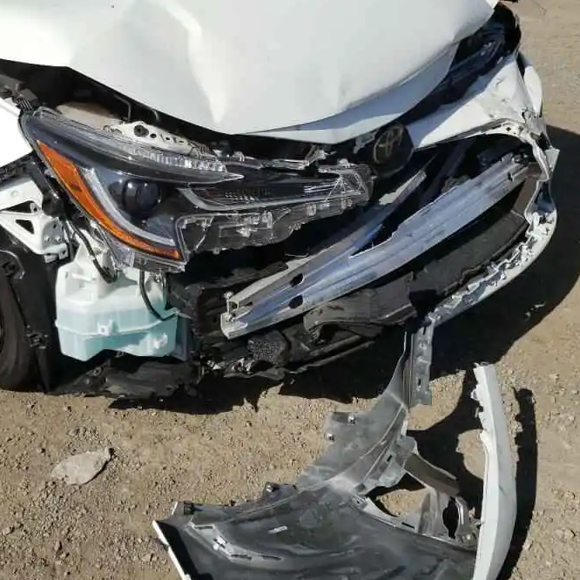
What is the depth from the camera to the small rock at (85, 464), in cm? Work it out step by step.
Edges: (50, 475), (111, 459)
Real span across the line of sight: about 20.7 cm
Span in pixels = sqrt((111 - 50)^2 + (475 - 459)^2) = 63 px
Focal length: about 920 px
Distance = focal length * real span / span in pixels = 920 * 20.7 / 63 = 302.3 cm
